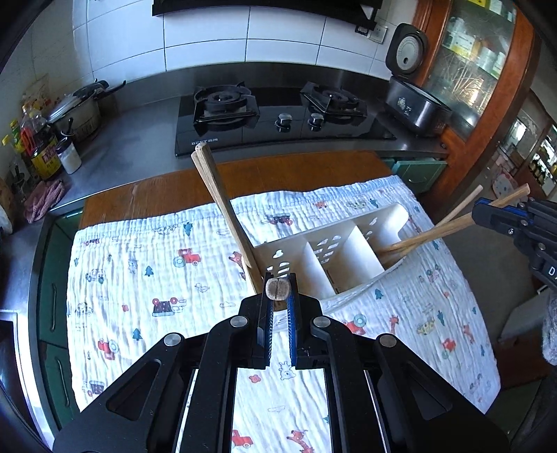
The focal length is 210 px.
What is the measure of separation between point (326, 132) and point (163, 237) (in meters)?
0.543

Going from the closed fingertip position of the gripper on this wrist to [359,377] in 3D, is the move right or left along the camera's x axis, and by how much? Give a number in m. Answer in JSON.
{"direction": "right", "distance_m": 0.022}

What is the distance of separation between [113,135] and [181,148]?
335mm

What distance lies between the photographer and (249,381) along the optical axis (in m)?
0.222

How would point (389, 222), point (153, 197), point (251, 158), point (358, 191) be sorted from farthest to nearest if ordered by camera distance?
point (251, 158) → point (358, 191) → point (153, 197) → point (389, 222)

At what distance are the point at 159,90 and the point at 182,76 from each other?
0.355 feet

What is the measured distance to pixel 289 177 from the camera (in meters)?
0.452

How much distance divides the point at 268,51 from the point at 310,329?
98.4 cm

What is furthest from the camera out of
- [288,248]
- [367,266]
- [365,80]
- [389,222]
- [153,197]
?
[365,80]

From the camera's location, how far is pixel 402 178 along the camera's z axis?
0.741m

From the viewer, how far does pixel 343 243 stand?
0.823ft

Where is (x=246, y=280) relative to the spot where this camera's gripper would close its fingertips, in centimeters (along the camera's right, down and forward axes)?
(-5.1, 4.6, 17.6)

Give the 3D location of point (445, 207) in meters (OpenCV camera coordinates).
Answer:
(0.940, -0.104, 0.959)

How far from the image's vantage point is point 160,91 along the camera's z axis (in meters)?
0.644

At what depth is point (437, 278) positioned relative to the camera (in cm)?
34.2

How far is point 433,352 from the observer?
0.251 meters

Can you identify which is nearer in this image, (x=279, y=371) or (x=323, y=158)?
(x=279, y=371)

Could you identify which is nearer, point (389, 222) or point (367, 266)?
point (367, 266)

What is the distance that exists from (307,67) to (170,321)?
1033 mm

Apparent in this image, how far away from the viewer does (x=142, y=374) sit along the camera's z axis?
0.043 m

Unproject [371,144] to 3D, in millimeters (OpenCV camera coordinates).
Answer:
(299, -265, 627)

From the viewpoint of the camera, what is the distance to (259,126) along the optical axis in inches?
23.16

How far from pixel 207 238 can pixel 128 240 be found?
0.152 meters

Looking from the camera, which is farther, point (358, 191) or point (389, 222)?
point (358, 191)

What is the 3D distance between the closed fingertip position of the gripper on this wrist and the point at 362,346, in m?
0.073

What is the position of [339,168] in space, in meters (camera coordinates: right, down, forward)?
(0.140, -0.136, 0.493)

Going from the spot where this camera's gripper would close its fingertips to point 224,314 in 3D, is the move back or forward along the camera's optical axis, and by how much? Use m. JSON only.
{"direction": "forward", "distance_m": 0.143}
